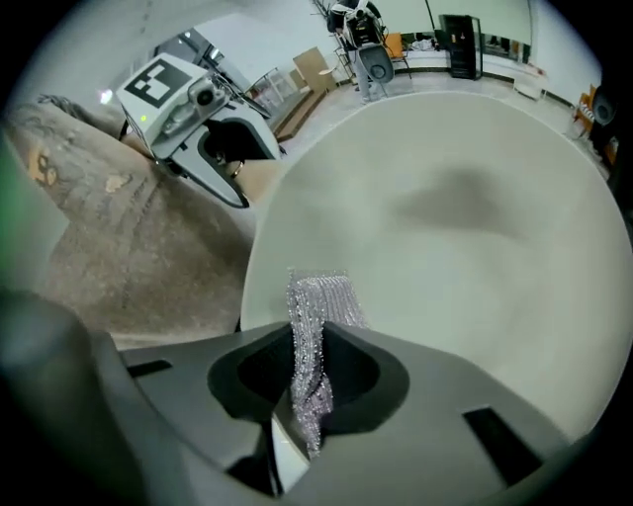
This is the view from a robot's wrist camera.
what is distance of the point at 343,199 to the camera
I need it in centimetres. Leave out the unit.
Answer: 15.3
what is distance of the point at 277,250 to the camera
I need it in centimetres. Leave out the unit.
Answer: 12.2
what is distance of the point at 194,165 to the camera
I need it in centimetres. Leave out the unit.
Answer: 11.1
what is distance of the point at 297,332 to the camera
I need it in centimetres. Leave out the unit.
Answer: 9.0
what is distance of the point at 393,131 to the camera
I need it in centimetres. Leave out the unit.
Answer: 12.1
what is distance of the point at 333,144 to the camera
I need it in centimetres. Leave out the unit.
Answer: 12.6
